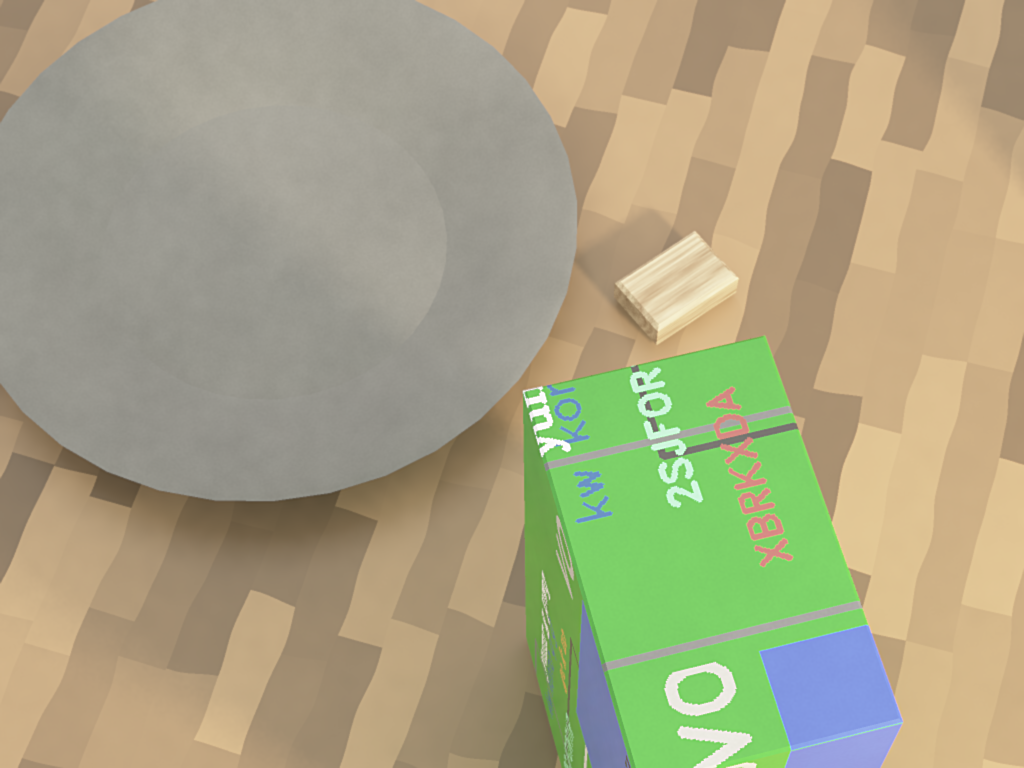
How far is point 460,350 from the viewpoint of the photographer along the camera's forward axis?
0.657 m

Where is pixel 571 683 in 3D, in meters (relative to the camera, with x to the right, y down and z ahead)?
(0.015, 0.077, 0.520)

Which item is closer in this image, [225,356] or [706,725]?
[706,725]

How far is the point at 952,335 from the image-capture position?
0.671 m

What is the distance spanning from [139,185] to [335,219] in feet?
0.228

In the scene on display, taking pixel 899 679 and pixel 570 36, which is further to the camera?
pixel 570 36

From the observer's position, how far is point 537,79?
72.1cm

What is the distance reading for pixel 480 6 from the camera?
2.416 ft

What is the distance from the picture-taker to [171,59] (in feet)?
2.330

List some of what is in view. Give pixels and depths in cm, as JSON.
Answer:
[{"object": "plate", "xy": [276, 242], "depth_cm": 68.6}]

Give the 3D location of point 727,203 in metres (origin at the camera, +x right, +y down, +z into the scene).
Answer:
(0.074, -0.062, 0.696)

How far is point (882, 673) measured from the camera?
0.444 meters

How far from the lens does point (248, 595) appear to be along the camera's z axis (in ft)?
2.069

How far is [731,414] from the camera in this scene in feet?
1.555

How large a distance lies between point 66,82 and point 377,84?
0.107 metres

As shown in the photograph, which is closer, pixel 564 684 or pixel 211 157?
pixel 564 684

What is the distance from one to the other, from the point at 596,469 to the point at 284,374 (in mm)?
217

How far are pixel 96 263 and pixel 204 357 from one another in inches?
2.08
